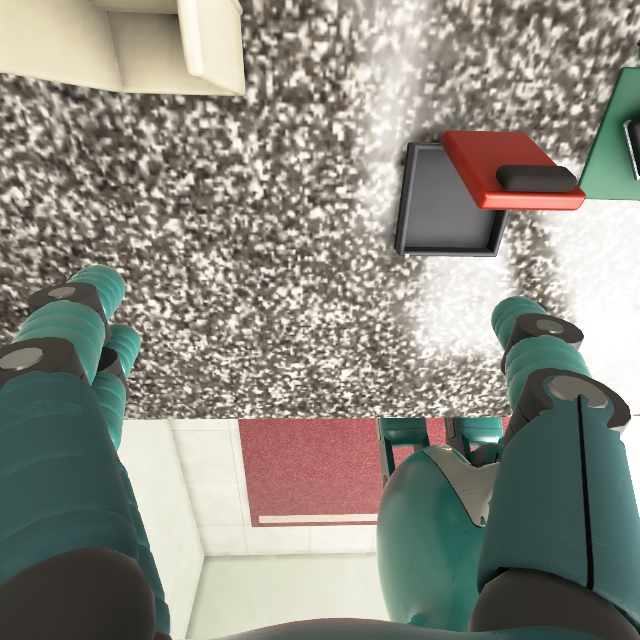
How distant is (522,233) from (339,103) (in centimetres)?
20.2

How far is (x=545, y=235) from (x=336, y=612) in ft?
7.978

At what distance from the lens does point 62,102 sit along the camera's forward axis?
26.0 cm

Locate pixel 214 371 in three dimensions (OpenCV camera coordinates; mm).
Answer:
(-119, 58, 389)

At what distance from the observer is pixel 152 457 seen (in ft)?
4.824

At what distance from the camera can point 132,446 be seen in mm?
1301

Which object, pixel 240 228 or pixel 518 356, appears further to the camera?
pixel 240 228

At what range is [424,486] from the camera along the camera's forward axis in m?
0.567

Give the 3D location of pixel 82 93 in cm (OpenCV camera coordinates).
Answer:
(-17.7, -16.9, 25.8)

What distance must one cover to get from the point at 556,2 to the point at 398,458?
1837 mm

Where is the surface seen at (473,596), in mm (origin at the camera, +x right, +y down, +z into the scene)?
(182, 327, 409)

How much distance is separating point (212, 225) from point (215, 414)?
0.231 m

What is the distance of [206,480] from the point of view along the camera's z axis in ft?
6.116

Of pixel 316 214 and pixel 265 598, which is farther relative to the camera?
pixel 265 598

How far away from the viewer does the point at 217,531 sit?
2103mm

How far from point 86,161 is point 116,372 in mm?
258

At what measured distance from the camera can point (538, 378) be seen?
0.082m

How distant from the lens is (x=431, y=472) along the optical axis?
0.588 metres

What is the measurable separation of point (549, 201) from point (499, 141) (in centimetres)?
6.9

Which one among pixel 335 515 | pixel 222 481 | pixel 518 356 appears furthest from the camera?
pixel 335 515

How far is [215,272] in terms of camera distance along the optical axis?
0.331 meters

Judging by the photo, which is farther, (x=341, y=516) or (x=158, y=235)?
(x=341, y=516)

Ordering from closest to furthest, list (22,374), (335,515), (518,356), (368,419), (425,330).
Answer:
(22,374)
(518,356)
(425,330)
(368,419)
(335,515)
